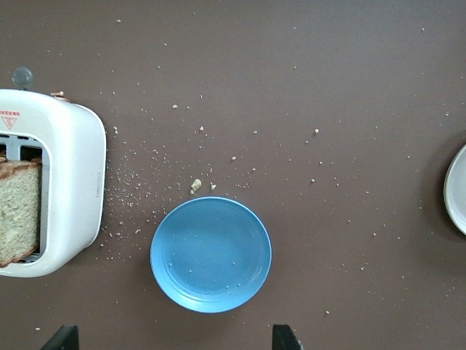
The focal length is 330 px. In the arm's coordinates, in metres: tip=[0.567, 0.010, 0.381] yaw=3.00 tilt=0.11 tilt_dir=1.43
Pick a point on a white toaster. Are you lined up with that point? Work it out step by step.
White toaster: pixel (30, 125)
Where the gripper would land: (190, 202)
Offset right in the image ≈ -0.174 m
Offset up in the image ≈ 0.116 m
Image right, in the arm's axes = (cos(yaw), sin(yaw)) = (cos(3.00), sin(3.00)) = (-0.990, 0.141)
Image up, in the arm's axes = (-sin(yaw), cos(yaw)) = (-0.141, -0.990)
Move = offset right × image right + offset up × image up = -0.174 × (-0.990, 0.141) + 0.116 × (-0.141, -0.990) = (0.156, -0.139) m
Goal = tip + move = (0.567, 0.010) + (0.156, -0.139) = (0.723, -0.129) m
Distance to move = √(0.156² + (-0.139)²) = 0.209 m
Lined up (within 0.02 m)? 0.209 ≥ 0.02, so no
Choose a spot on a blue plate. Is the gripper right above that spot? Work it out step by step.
Blue plate: pixel (210, 246)
Where the gripper would land: (190, 202)
Offset right in the image ≈ 0.031 m
Offset up in the image ≈ -0.079 m
Image right, in the arm's axes = (cos(yaw), sin(yaw)) = (cos(3.00), sin(3.00)) = (-0.990, 0.141)
Image up, in the arm's axes = (-sin(yaw), cos(yaw)) = (-0.141, -0.990)
Move = offset right × image right + offset up × image up = 0.031 × (-0.990, 0.141) + (-0.079) × (-0.141, -0.990) = (-0.020, 0.083) m
Goal = tip + move = (0.567, 0.010) + (-0.020, 0.083) = (0.547, 0.093) m
Distance to move = √((-0.020)² + 0.083²) = 0.085 m
Lined up (within 0.02 m)? 0.085 ≥ 0.02, so no
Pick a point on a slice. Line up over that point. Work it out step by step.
Slice: pixel (4, 208)
Where the gripper would land: (190, 202)
Offset right in the image ≈ -0.185 m
Offset up in the image ≈ 0.031 m
Image right, in the arm's axes = (cos(yaw), sin(yaw)) = (cos(3.00), sin(3.00)) = (-0.990, 0.141)
Image up, in the arm's axes = (-sin(yaw), cos(yaw)) = (-0.141, -0.990)
Move = offset right × image right + offset up × image up = -0.185 × (-0.990, 0.141) + 0.031 × (-0.141, -0.990) = (0.179, -0.057) m
Goal = tip + move = (0.567, 0.010) + (0.179, -0.057) = (0.746, -0.047) m
Distance to move = √(0.179² + (-0.057)²) = 0.188 m
Lined up before moving (within 0.02 m)? 0.188 ≥ 0.02, so no
